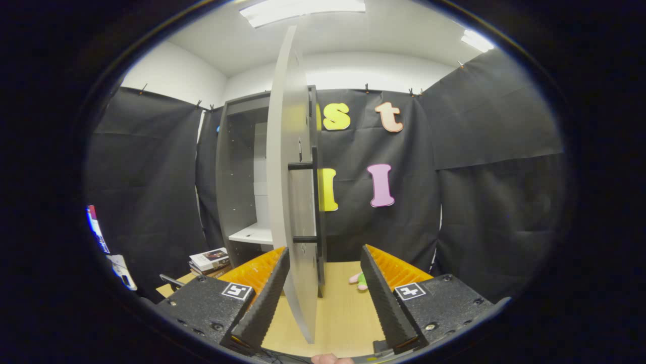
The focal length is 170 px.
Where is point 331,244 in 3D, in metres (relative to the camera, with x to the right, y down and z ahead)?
(0.044, 0.415, 0.950)

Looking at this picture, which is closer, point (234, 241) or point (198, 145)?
point (234, 241)

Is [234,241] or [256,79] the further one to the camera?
[256,79]

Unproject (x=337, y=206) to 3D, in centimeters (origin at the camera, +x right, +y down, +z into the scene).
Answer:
(7.9, 13.6, 95.7)

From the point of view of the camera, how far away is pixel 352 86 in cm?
103.1

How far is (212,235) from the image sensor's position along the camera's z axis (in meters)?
0.936

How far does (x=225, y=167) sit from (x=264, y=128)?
0.294 metres

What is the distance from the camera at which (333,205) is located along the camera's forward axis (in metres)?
0.958

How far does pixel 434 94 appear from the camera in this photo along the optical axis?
29.65 inches

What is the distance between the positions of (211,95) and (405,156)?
1.933m

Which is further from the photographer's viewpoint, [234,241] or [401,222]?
[401,222]

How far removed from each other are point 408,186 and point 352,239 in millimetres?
514

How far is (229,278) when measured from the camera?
3.01 inches

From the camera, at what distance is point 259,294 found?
67 mm

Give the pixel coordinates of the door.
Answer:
[287,192]

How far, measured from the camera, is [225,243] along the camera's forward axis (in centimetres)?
48.6

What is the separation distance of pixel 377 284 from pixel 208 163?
1.222 m

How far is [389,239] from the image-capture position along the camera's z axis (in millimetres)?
928

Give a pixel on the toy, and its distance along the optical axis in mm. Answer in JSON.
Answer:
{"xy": [359, 279], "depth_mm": 628}

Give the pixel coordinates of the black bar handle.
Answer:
(316, 197)
